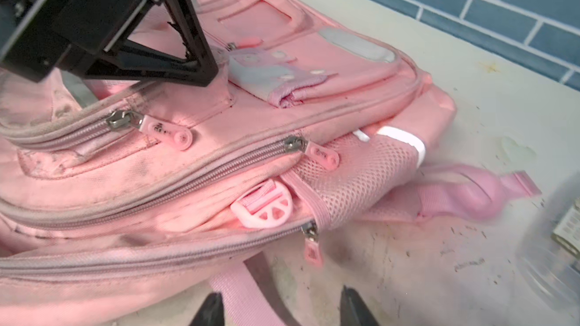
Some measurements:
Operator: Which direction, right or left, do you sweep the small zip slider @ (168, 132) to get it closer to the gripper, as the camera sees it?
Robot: right
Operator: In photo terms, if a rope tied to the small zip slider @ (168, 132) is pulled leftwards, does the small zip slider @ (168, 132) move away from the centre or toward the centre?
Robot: away from the centre
